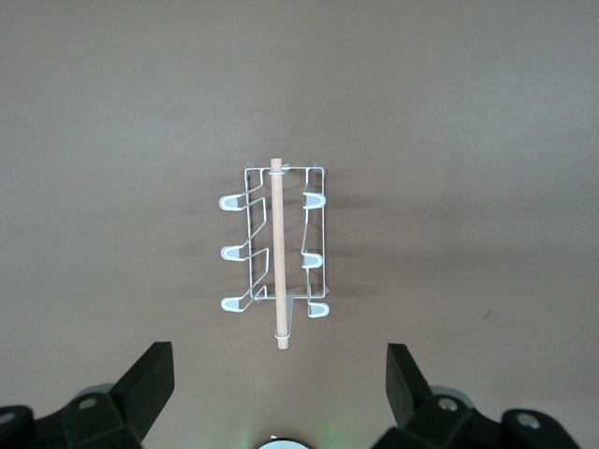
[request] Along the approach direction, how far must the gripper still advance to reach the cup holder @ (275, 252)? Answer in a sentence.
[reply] The along-axis distance from the fingertips to the cup holder @ (275, 252) works out to 11.7 inches.
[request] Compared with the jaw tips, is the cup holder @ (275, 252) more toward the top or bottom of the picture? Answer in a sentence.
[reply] The cup holder @ (275, 252) is nearer the top of the picture than the jaw tips.
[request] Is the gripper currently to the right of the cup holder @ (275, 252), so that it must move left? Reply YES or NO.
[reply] YES.
